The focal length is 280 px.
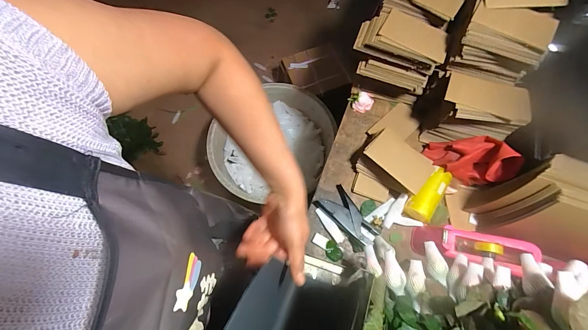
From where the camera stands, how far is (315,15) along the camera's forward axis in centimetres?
191.3

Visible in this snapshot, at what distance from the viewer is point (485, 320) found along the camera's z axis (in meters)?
0.378

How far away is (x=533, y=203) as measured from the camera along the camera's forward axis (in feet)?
1.593

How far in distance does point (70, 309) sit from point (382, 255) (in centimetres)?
50.2

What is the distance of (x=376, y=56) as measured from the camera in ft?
2.053

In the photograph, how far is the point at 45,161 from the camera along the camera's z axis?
17.5 centimetres

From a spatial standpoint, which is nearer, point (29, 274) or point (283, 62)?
point (29, 274)

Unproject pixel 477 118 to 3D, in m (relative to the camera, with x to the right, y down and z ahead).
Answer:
(0.373, -0.094, 0.565)

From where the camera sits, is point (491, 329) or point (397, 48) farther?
point (397, 48)

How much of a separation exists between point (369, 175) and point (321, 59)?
89.2 centimetres

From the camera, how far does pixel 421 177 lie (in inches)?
23.69

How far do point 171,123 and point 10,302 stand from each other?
5.302ft

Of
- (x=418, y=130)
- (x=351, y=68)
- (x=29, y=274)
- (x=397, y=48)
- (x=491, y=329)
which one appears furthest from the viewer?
(x=351, y=68)

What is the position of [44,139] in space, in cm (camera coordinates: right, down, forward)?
(-15.7, -1.6, 17.4)

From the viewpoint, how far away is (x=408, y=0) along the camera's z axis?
580mm

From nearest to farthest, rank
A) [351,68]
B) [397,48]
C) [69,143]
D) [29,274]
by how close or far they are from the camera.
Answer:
[29,274], [69,143], [397,48], [351,68]

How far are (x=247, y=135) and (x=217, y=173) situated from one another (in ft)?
2.572

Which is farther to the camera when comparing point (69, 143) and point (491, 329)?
point (491, 329)

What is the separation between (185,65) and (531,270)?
1.683 feet

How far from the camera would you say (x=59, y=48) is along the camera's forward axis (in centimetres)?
17.9

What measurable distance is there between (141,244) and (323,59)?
1.302 metres

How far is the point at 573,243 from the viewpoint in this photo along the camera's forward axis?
544 mm

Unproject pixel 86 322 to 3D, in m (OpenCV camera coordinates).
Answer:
(-0.143, 0.108, 0.190)
